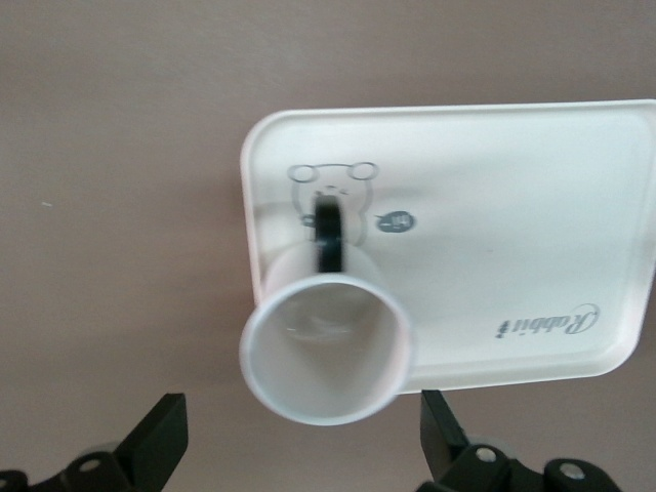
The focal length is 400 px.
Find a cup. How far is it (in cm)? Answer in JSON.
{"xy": [326, 351], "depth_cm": 29.8}
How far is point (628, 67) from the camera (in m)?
0.267
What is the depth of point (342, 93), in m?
0.259
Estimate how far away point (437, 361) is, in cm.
32.5
